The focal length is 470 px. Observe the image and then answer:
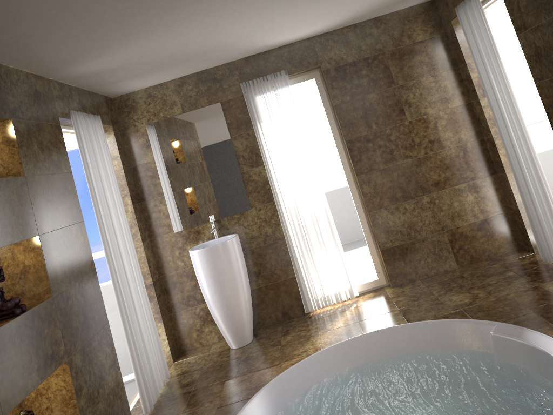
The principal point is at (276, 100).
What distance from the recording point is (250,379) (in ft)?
10.1

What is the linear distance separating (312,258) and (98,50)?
8.69ft

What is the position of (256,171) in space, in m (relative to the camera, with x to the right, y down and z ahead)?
(-0.20, 0.69, 4.50)

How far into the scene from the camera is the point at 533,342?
233 cm

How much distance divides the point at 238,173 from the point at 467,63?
2383 mm

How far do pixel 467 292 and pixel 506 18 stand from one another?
238 centimetres

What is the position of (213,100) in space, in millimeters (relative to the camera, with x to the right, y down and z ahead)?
(-619, 1, 4595)

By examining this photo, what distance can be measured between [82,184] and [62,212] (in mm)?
1272

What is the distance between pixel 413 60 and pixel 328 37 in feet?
2.83

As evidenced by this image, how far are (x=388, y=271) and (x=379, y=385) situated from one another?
1806 millimetres

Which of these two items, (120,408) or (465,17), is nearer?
(120,408)

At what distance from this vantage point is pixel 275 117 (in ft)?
14.9

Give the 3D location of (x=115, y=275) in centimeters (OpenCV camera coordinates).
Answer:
(-118, 129, 343)

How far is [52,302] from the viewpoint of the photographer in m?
2.67

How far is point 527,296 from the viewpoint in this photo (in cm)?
332

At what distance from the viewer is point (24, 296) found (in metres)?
2.69

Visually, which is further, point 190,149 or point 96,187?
point 190,149

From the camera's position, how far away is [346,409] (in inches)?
97.1

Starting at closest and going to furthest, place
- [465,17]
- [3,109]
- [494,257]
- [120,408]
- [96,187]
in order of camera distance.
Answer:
[3,109], [120,408], [96,187], [465,17], [494,257]

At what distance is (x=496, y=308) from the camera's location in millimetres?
3011

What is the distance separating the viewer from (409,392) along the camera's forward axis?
245 centimetres

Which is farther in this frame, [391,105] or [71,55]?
[391,105]

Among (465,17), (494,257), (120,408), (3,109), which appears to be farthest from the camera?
(494,257)
